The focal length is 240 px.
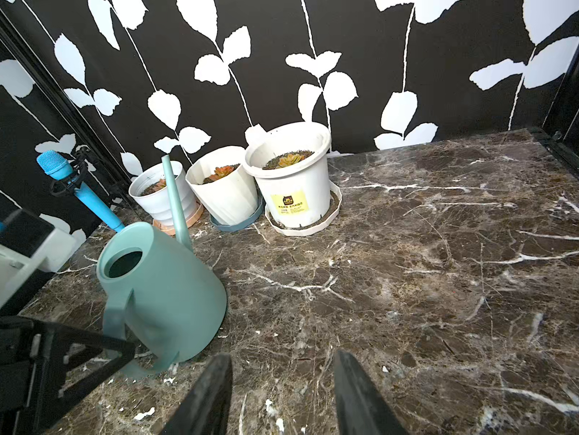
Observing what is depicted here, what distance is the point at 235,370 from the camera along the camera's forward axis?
335 mm

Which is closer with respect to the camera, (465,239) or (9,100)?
(465,239)

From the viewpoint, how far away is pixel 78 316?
47.8 cm

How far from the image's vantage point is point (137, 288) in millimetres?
273

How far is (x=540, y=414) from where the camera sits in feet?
0.791

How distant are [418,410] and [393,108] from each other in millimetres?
554

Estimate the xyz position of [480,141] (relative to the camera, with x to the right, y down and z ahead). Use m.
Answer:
(0.413, -0.152, 0.551)

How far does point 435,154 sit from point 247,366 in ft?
1.793

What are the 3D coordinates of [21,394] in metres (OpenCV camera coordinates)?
(-0.175, 0.107, 0.148)

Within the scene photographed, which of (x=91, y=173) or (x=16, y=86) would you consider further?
(x=91, y=173)

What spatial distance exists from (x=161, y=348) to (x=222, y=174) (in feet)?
1.082

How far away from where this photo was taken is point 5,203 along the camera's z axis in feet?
1.858

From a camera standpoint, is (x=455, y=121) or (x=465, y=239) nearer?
(x=465, y=239)

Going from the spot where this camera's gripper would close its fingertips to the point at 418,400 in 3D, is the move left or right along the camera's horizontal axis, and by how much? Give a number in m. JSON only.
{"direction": "right", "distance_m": 0.145}

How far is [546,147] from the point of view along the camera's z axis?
1.620 feet

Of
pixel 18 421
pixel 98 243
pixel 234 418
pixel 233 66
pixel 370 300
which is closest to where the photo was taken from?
pixel 18 421

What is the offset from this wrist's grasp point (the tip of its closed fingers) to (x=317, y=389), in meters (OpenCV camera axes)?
(0.037, 0.145, 0.204)

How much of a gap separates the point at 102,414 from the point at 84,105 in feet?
2.489

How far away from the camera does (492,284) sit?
337mm

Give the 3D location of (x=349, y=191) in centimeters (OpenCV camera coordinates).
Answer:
(13.1, -5.2, 54.2)

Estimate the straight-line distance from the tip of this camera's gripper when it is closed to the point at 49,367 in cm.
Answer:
18.3

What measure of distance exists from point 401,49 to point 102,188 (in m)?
0.922

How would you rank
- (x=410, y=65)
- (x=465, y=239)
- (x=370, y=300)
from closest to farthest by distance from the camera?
(x=370, y=300) < (x=465, y=239) < (x=410, y=65)

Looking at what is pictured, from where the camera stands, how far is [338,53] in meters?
0.538

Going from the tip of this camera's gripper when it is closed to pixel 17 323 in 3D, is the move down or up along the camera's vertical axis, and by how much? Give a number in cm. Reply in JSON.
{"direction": "down", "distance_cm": 2.2}

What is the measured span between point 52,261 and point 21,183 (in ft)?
2.118

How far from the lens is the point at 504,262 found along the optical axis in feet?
1.163
